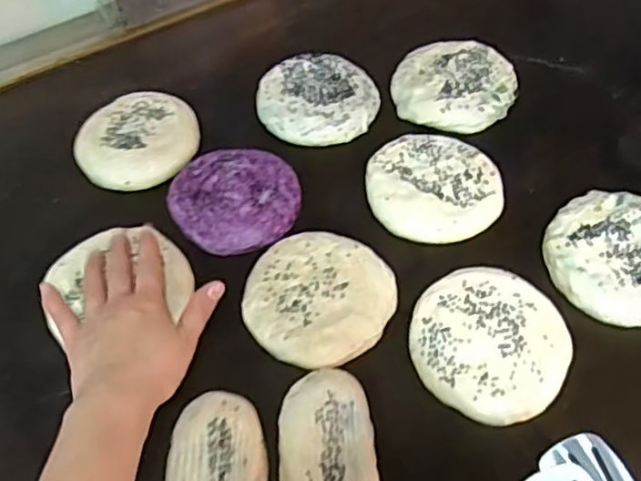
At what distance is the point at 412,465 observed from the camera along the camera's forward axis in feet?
1.528

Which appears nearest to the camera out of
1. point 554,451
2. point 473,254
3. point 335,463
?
point 554,451

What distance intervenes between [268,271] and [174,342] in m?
0.111

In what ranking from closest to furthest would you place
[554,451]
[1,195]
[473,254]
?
[554,451], [473,254], [1,195]

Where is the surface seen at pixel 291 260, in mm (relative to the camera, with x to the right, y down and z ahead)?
(-24, 17, 552)

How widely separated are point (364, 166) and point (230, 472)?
313 millimetres

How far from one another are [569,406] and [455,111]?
301mm

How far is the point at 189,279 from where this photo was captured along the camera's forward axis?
557 mm

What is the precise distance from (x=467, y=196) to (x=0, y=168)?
467mm

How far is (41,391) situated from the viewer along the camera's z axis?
0.515 meters

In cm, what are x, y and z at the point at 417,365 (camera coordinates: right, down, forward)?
(7.5, 9.7, 50.0)

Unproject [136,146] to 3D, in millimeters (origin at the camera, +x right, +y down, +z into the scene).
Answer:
(-180, -92, 632)

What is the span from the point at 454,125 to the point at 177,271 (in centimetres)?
30.5

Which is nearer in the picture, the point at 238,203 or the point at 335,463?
the point at 335,463

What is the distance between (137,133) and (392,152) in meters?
0.252

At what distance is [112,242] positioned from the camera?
0.555 meters

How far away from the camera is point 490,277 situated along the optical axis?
0.528 metres

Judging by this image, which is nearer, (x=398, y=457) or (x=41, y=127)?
(x=398, y=457)

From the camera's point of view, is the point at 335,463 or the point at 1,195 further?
the point at 1,195

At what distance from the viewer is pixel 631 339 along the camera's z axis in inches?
20.19

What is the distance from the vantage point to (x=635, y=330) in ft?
1.695

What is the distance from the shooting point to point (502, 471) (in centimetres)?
46.1

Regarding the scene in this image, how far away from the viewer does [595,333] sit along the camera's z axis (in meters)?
0.517
